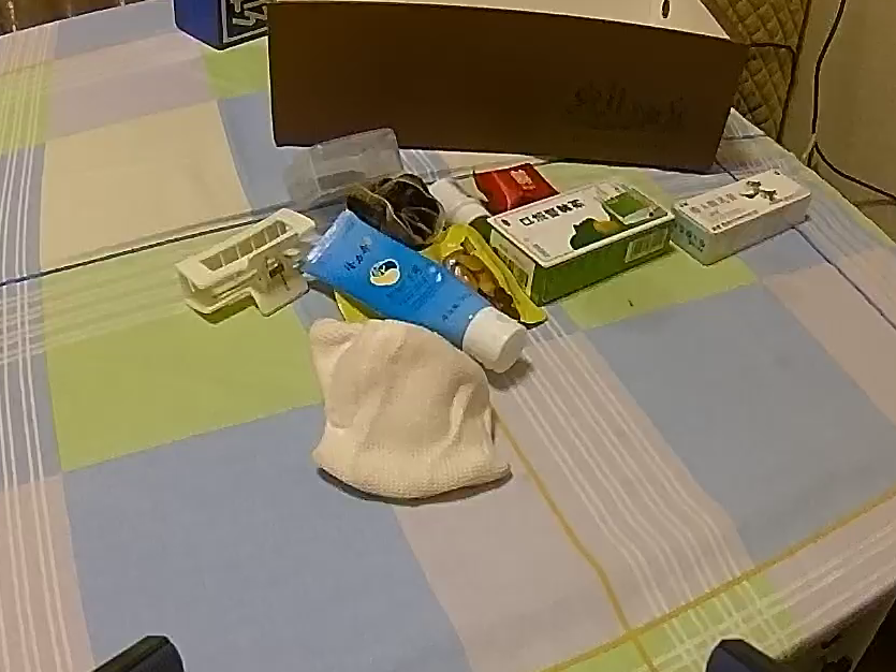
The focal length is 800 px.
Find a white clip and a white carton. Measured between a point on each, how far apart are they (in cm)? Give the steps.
White clip: at (246, 267), depth ≈ 43.5 cm
White carton: at (742, 208), depth ≈ 51.3 cm
Gap across the image ≈ 32.5 cm
Depth gap = 51.3 − 43.5 = 7.8 cm
Total distance = √(gap across the image² + depth gap²) = √(32.5² + 7.8²) = 33.4 cm
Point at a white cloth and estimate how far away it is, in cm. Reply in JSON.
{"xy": [407, 415], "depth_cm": 36.3}
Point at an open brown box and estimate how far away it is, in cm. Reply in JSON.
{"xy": [498, 83], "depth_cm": 52.6}
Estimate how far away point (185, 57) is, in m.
0.657
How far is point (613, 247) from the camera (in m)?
0.473
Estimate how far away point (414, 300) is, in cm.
43.0
